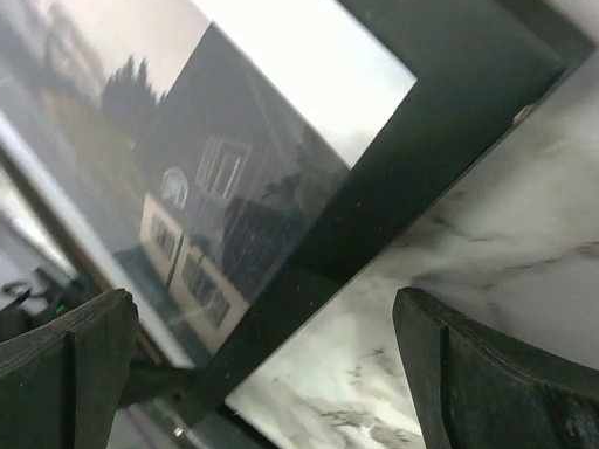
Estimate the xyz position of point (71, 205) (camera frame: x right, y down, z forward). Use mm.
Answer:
(-177, -15, 349)

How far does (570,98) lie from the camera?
0.097 metres

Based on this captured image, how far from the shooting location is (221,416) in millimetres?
335

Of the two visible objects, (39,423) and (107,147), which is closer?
(39,423)

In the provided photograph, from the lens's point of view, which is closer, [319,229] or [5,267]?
[319,229]

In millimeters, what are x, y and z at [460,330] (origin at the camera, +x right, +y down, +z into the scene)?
(36, 24, 103)

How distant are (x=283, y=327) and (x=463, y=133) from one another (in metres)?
0.123

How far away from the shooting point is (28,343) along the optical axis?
9.4cm

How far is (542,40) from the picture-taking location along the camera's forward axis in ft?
0.292

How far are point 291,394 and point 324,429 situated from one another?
0.078ft

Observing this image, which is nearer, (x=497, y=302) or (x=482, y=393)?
(x=482, y=393)

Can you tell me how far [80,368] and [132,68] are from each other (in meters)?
0.144

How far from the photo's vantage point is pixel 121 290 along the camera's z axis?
138mm

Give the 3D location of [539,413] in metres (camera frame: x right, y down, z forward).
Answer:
(0.036, 0.028, 0.068)

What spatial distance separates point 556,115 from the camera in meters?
0.100

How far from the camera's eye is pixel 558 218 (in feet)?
0.357

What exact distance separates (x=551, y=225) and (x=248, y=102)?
10.1 cm

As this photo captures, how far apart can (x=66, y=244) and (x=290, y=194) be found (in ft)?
1.059

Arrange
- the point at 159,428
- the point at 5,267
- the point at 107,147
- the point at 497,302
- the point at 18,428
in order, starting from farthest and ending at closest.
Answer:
1. the point at 5,267
2. the point at 159,428
3. the point at 107,147
4. the point at 497,302
5. the point at 18,428

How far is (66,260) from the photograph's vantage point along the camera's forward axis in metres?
0.439

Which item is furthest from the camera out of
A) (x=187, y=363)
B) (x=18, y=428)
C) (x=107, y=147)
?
(x=187, y=363)

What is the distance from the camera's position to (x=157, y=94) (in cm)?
19.8

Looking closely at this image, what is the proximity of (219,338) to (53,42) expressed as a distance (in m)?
0.187
